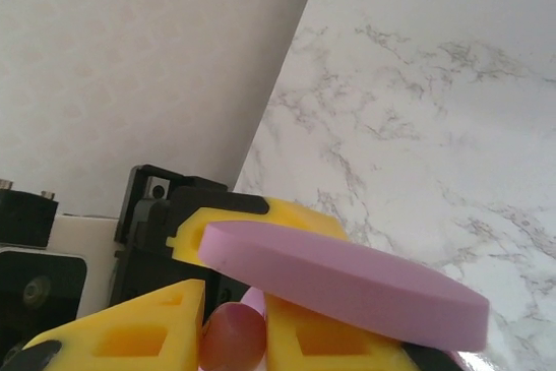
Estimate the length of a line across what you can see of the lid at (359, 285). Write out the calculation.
Physical size ≈ 5.5 cm
Opposite edges: (203, 236), (487, 326)
Size in pixels = √((487 - 203)² + (326 - 236)²) = 298 px
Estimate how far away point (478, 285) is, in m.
0.353
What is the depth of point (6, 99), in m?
0.575
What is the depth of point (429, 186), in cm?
41.4
